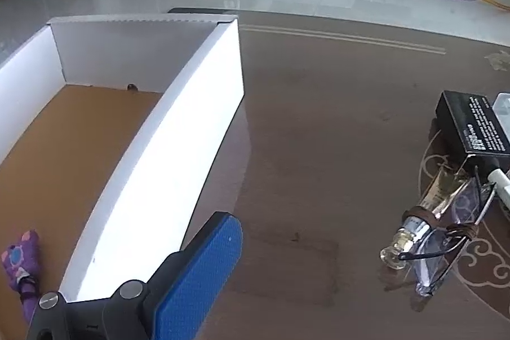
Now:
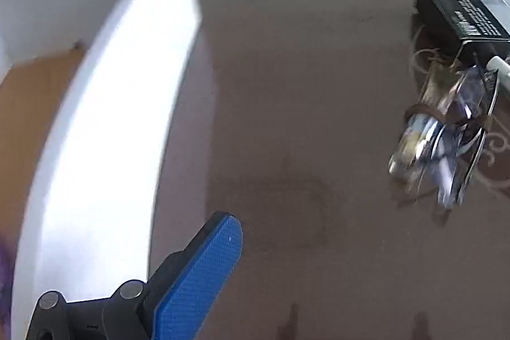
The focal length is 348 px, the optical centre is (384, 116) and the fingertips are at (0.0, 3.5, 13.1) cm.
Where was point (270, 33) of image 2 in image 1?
[304, 117]
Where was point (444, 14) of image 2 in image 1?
[457, 127]
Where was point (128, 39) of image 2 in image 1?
[183, 112]
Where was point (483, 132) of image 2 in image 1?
[467, 239]
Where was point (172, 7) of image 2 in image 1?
[221, 83]
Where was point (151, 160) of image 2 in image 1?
[185, 210]
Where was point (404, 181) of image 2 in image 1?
[393, 269]
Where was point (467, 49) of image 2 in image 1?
[470, 162]
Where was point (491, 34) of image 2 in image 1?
[495, 149]
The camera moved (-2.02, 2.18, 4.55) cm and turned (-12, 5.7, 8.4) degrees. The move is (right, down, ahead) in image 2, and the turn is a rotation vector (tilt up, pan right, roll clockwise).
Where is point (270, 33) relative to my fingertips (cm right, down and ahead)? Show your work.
Match in image 1: (304, 117)
Lens distortion: too large to triangulate
Estimated depth ≈ 32.6 cm
Right of the camera ≈ -11.3 cm
Down from the camera ≈ -8.2 cm
From the fingertips = (right, down, depth) - fingertips = (-11.3, -8.2, 32.6) - (0.0, 3.5, 13.1) = (-11.3, -11.7, 19.5) cm
Would closing now pinch that exact spot? no
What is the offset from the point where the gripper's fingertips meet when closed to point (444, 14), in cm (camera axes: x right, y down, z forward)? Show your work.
Match in image 1: (457, 127)
Lens distortion: too large to triangulate
Estimated depth ≈ 31.1 cm
Right of the camera ≈ 5.6 cm
Down from the camera ≈ -9.4 cm
From the fingertips = (right, down, depth) - fingertips = (5.6, -9.4, 31.1) - (0.0, 3.5, 13.1) = (5.6, -12.9, 18.0) cm
Would closing now pinch that exact spot? no
